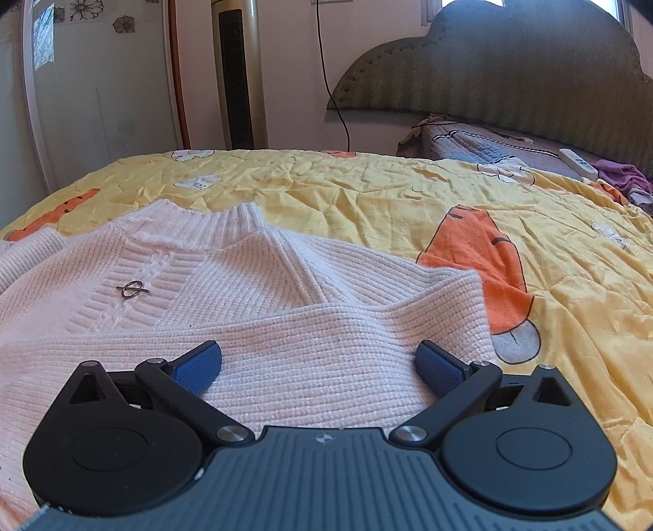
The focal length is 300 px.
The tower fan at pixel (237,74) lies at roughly 67.9 cm from the camera.
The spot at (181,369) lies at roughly 9.7 cm from the camera.
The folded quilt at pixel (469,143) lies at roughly 65.2 cm from the camera.
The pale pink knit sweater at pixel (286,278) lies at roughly 19.0 cm from the camera.
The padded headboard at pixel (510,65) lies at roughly 79.8 cm from the camera.
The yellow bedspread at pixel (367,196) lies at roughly 29.8 cm from the camera.
